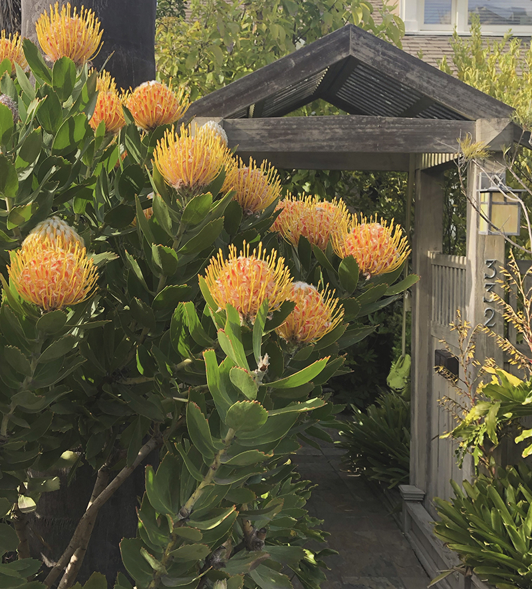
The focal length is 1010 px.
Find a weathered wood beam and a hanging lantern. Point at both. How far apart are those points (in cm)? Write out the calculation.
Weathered wood beam: at (345, 135), depth ≈ 485.4 cm
Hanging lantern: at (499, 211), depth ≈ 471.0 cm
Gap in the image plane ≈ 80.5 cm
Depth gap = 485.4 - 471.0 = 14.4 cm
Total distance = √(gap in the image plane² + depth gap²) = √(80.5² + 14.4²) = 81.8 cm
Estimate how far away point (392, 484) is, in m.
5.98
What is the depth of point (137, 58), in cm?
308.7
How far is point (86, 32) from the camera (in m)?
2.65
